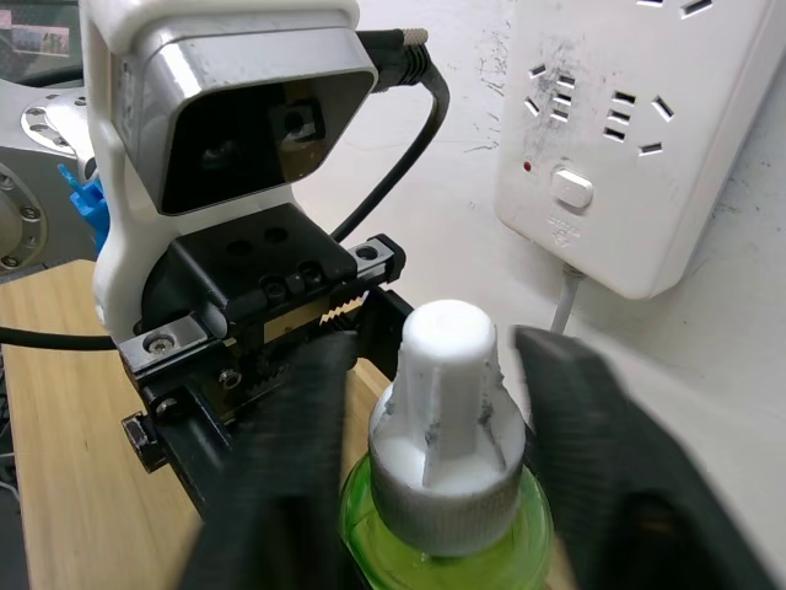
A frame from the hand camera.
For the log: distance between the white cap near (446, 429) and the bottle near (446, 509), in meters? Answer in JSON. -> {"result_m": 0.014}
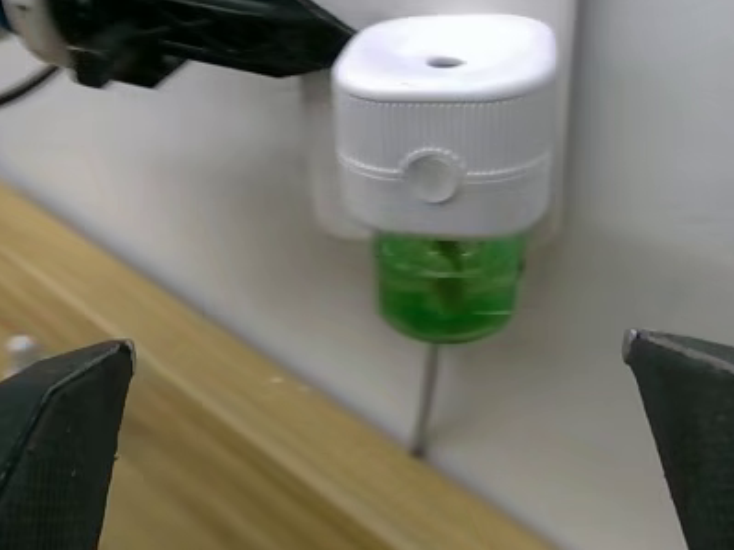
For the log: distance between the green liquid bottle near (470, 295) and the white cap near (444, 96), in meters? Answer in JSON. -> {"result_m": 0.069}
